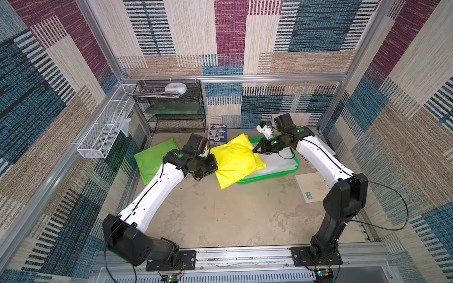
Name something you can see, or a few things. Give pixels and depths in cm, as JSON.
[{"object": "black wire shelf rack", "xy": [171, 106], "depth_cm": 108.0}, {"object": "white bowl on rack", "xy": [180, 88], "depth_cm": 90.1}, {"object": "magazine on rack", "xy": [149, 92], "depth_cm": 93.9}]
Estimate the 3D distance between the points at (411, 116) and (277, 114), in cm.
64.8
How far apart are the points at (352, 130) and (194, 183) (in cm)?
89.8
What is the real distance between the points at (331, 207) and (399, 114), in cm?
50.3
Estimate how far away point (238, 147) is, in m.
0.838
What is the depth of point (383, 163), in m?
0.772
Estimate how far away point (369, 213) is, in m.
0.859
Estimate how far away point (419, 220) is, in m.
0.629
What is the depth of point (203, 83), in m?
1.002
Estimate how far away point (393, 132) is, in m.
0.716
